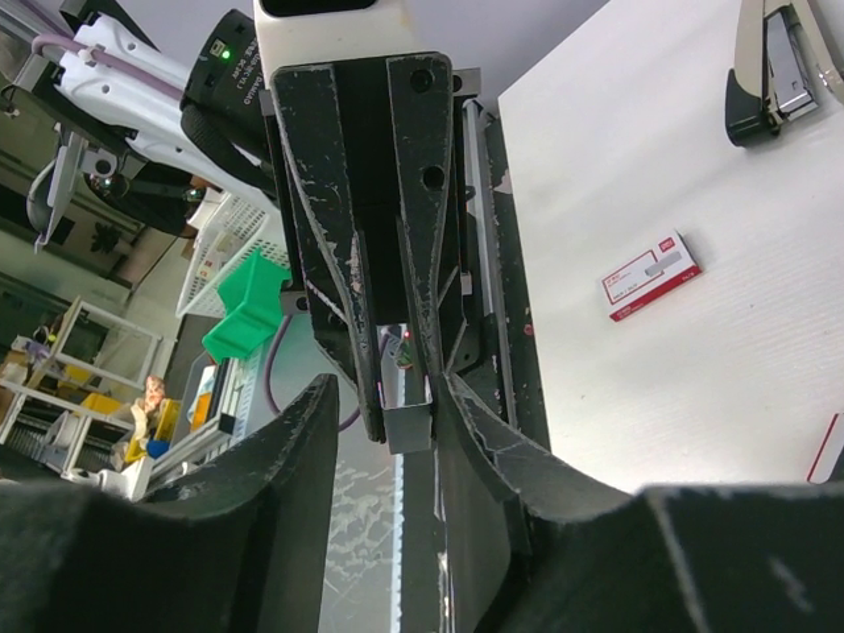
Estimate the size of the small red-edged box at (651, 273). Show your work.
Physical span ~ 6.6 cm
Edge pixels: (604, 301), (688, 252)
Span in pixels = sqrt((688 - 604)**2 + (301 - 252)**2) = 97 px
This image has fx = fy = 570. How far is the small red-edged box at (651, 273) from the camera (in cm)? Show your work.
Distance = focal length * physical span / span in pixels = 570 * 6.6 / 97 = 38.8 cm
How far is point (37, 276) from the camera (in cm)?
476.3
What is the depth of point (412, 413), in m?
0.156
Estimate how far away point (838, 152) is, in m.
0.351
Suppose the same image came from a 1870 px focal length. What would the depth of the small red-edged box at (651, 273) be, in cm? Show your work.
Distance = focal length * physical span / span in pixels = 1870 * 6.6 / 97 = 127.2 cm
